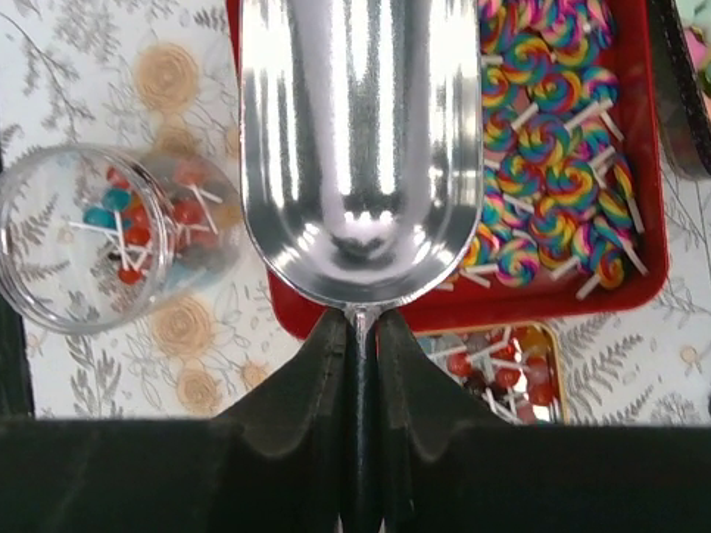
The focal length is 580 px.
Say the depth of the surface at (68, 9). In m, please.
approximately 0.338 m

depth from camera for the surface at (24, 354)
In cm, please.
approximately 37.7 cm

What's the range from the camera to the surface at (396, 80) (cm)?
approximately 13.2 cm

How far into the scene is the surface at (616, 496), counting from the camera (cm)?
approximately 3.2 cm

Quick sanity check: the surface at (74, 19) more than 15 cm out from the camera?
yes

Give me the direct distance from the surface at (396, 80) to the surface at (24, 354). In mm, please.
approximately 346 mm

